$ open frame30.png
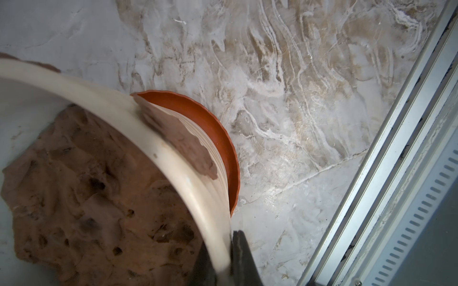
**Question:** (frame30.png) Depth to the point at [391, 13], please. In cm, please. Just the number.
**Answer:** 20.7

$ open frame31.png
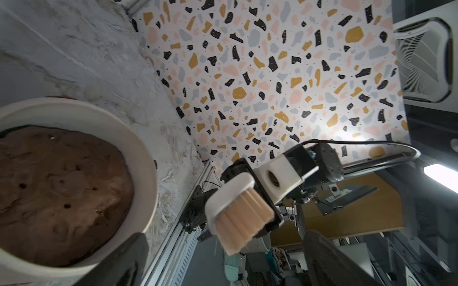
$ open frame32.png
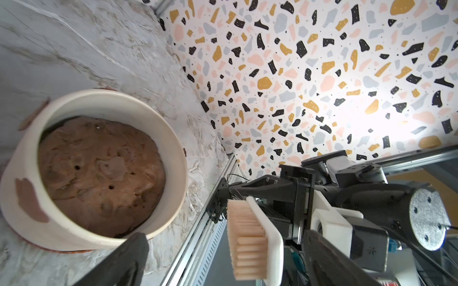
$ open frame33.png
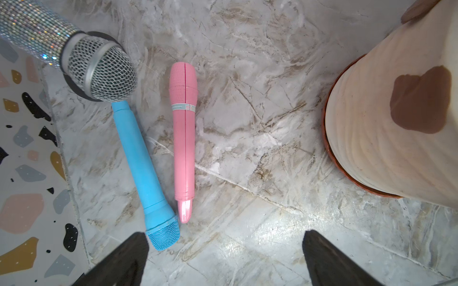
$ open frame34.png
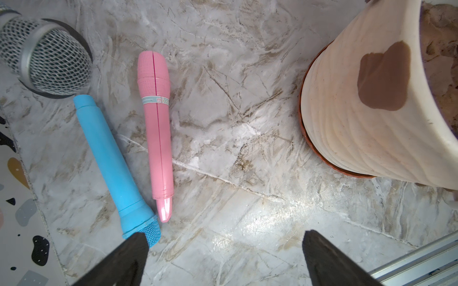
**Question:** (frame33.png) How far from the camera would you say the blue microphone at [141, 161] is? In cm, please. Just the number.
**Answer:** 25.1

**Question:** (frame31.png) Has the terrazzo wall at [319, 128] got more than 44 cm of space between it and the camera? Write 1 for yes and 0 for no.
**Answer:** 1

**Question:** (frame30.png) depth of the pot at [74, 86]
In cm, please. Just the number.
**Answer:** 6.3

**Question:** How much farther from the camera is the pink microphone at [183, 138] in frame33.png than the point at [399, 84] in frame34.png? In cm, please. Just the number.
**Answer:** 13.7

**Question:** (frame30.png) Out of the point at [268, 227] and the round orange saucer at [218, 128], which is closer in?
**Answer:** round orange saucer at [218, 128]

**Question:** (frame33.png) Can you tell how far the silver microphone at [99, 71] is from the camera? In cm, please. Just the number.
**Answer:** 13.1

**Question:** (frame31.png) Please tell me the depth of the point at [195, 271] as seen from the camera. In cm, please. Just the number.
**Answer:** 55.2

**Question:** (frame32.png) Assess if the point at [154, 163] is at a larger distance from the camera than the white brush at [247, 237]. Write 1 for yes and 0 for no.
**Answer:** 1

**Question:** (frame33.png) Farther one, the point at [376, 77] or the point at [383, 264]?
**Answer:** point at [383, 264]

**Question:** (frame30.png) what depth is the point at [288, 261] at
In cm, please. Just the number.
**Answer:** 25.8

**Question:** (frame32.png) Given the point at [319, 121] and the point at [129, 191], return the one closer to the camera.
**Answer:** point at [129, 191]

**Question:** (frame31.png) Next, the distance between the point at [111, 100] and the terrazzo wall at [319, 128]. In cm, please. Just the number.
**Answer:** 84.1

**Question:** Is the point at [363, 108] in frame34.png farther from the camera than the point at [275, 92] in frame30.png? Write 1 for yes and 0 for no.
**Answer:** 0

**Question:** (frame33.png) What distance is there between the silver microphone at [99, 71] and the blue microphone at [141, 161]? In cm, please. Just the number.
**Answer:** 14.6

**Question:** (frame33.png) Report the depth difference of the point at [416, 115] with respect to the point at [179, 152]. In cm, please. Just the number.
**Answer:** -12.6

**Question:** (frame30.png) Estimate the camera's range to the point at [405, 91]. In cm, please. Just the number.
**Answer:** 22.1

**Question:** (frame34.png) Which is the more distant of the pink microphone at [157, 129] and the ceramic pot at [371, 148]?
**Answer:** pink microphone

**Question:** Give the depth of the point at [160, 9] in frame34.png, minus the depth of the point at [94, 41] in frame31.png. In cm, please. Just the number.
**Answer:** -20.0

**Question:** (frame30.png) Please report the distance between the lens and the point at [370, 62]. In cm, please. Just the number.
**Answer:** 21.6

